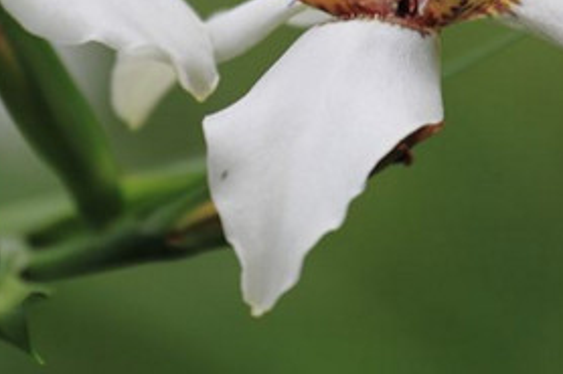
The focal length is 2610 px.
| more distant of the green stem @ [39, 96] / the white petal @ [314, 142] | green stem |
| depth to the spot at [381, 7] (centimeters) | 34.7 |
| the spot at [248, 138] depth (centimeters) | 31.4 |
| spatial distance the green stem @ [39, 96] to the white petal @ [314, 142] (centimeters) | 6.7 |
